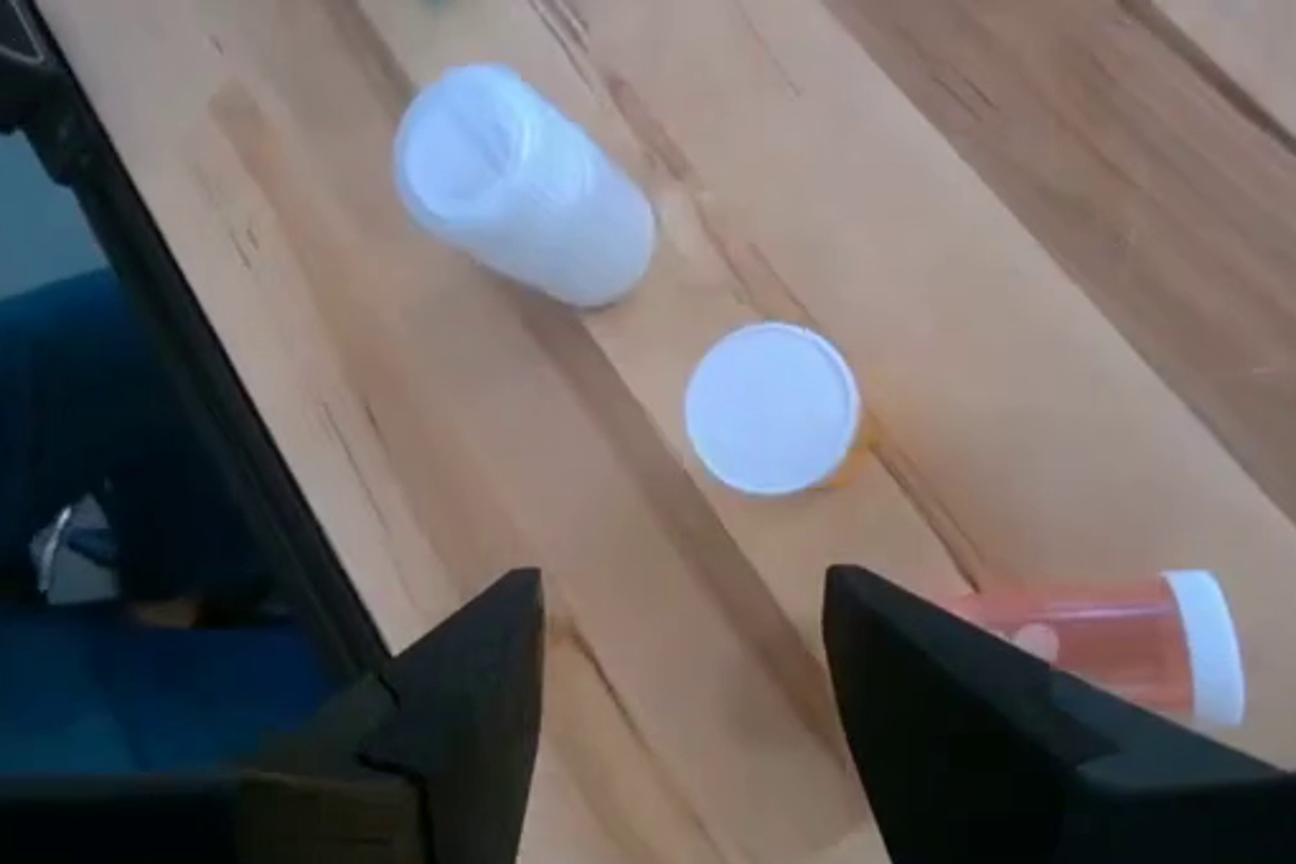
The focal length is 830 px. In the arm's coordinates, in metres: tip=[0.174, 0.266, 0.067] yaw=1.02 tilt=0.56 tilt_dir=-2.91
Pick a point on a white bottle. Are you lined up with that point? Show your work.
White bottle: pixel (527, 189)
Spot straight below the gripper: (812, 552)
Offset right in the picture ~ -0.038 m
Offset up in the picture ~ 0.066 m
Picture right, in the arm's axes = (cos(yaw), sin(yaw)) = (cos(1.02), sin(1.02)) = (0.523, 0.852)
Picture up, in the arm's axes = (-sin(yaw), cos(yaw)) = (-0.852, 0.523)
Move = offset right * picture right + offset up * picture up = -0.038 * (0.523, 0.852) + 0.066 * (-0.852, 0.523) = (-0.076, 0.002) m
Target = tip + move = (0.174, 0.266) + (-0.076, 0.002) = (0.098, 0.268) m
Length of the move = sqrt((-0.076)**2 + 0.002**2) = 0.076 m
Lined up (within 0.02 m)? 0.076 >= 0.02, so no
